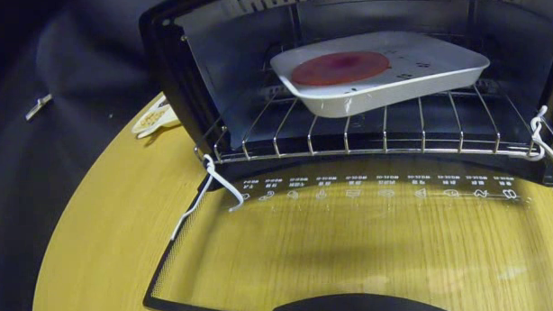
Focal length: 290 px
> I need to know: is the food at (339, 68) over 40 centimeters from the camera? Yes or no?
No.
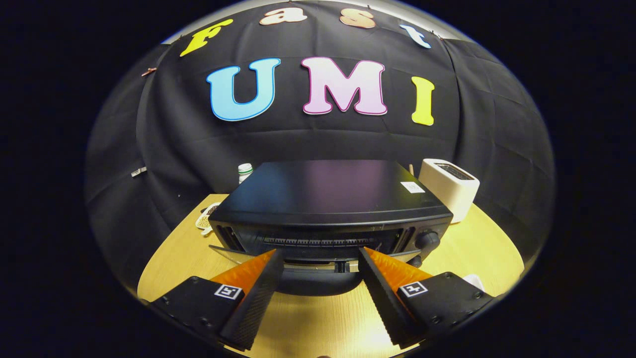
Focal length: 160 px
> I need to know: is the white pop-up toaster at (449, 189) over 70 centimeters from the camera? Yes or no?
No.
